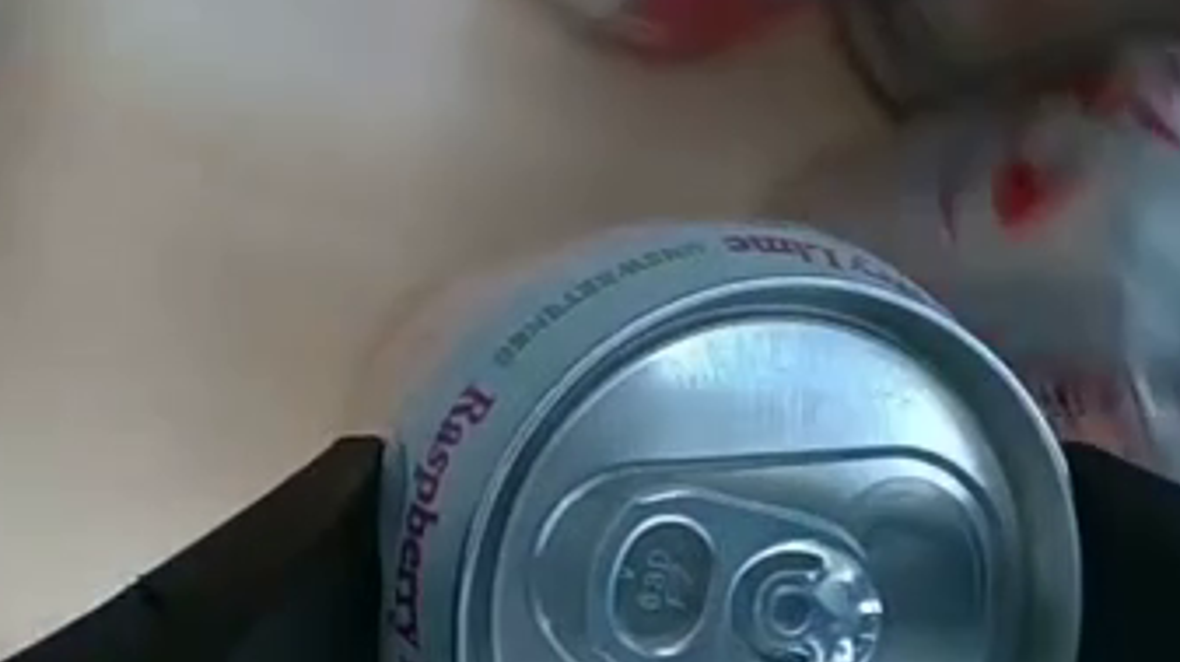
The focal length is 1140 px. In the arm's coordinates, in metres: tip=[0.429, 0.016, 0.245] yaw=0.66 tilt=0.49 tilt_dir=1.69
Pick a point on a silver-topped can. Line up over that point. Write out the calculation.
Silver-topped can: pixel (726, 586)
Where the gripper would land: (751, 483)
Offset right in the picture ~ -0.009 m
Offset up in the picture ~ -0.006 m
Picture right, in the arm's axes = (cos(yaw), sin(yaw)) = (cos(0.66), sin(0.66)) = (0.790, 0.613)
Picture up, in the arm's axes = (-sin(yaw), cos(yaw)) = (-0.613, 0.790)
Move = offset right * picture right + offset up * picture up = -0.009 * (0.790, 0.613) + (-0.006) * (-0.613, 0.790) = (-0.003, -0.010) m
Target = tip + move = (0.429, 0.016) + (-0.003, -0.010) = (0.426, 0.006) m
Distance to move = sqrt((-0.003)**2 + (-0.010)**2) = 0.010 m
Lined up before moving (within 0.02 m)? 0.010 < 0.02, so yes
